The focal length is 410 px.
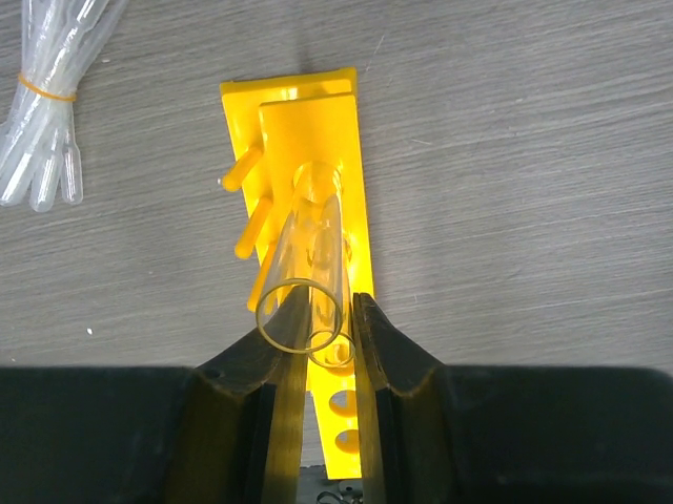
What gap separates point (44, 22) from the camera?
0.664 ft

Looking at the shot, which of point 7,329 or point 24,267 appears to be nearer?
point 24,267

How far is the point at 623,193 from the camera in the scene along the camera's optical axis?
265mm

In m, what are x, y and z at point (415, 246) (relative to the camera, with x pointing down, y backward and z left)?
(-0.004, -0.285, -0.054)

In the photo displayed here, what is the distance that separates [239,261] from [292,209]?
0.517 ft

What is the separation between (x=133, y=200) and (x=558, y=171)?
27.7cm

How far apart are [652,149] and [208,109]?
272 mm

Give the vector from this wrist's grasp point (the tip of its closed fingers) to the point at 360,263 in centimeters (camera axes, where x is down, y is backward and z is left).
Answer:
(-1.3, -4.4, -1.3)

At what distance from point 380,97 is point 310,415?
27.0 cm

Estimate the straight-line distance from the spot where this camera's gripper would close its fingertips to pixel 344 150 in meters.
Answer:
0.061

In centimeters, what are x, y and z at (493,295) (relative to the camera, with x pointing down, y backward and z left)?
(3.2, -30.3, -11.5)

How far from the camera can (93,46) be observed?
218 millimetres

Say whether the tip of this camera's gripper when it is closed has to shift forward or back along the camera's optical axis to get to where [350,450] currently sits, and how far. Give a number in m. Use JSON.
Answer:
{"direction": "forward", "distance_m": 0.097}

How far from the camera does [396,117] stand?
0.246 meters

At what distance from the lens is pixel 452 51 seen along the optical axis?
0.229 meters

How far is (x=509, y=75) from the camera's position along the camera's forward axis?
0.233 m

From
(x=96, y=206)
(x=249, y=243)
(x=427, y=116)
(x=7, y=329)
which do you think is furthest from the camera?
(x=7, y=329)

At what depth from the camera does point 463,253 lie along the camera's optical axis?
287 millimetres

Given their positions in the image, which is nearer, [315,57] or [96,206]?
[315,57]

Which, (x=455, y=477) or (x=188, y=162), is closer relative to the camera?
(x=455, y=477)

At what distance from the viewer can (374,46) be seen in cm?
22.8

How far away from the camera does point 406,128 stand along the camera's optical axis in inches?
9.78

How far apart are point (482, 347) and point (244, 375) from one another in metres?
0.289

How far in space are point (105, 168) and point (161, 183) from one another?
3.6 cm

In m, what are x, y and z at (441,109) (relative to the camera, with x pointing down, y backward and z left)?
(-0.084, -0.243, -0.061)

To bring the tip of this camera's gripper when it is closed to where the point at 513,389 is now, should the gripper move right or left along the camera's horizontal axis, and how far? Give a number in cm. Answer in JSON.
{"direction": "right", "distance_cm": 1.7}

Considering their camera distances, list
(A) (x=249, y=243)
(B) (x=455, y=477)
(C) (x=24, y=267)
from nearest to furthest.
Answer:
(B) (x=455, y=477) < (A) (x=249, y=243) < (C) (x=24, y=267)
